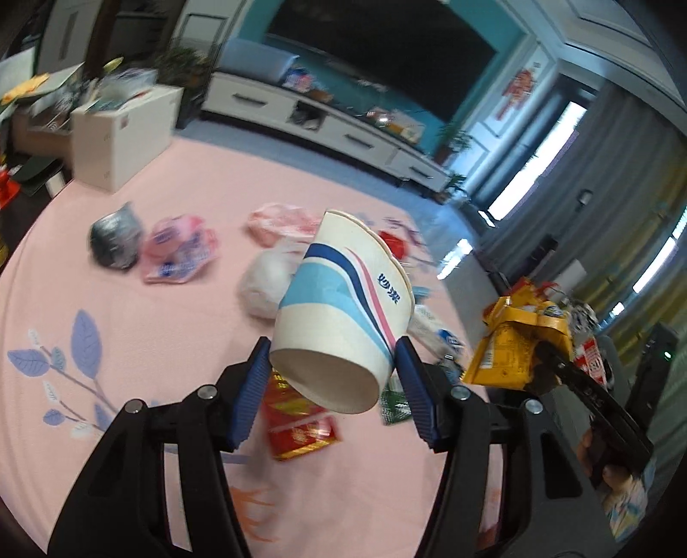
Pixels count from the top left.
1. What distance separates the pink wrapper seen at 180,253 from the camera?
about 22.7 centimetres
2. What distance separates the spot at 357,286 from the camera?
about 11.2 centimetres
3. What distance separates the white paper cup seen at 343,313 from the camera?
about 10.2 centimetres
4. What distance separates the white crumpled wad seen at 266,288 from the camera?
about 24.4 centimetres
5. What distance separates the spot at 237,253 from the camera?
about 31.2 centimetres
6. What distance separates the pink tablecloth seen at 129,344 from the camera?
about 17.9 centimetres
